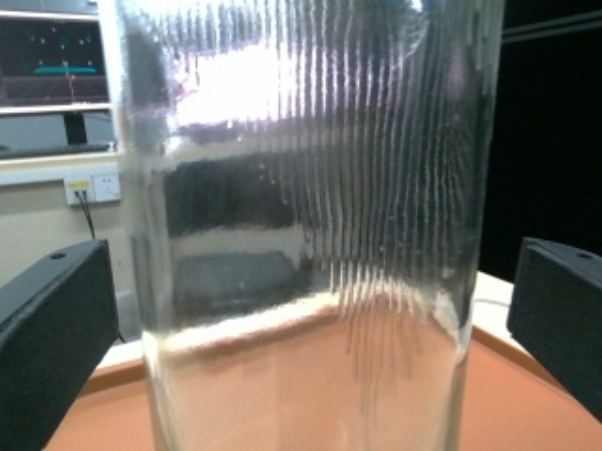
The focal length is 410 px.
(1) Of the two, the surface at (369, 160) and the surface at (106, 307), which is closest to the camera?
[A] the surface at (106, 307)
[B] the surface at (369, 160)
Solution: B
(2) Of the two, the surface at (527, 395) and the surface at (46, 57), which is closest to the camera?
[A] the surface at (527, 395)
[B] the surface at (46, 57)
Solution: A
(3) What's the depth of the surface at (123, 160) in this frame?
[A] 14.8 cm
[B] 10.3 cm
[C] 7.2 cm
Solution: C
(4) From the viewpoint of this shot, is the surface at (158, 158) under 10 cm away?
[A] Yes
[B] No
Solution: A
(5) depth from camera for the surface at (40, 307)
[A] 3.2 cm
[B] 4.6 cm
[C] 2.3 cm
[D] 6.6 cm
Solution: D
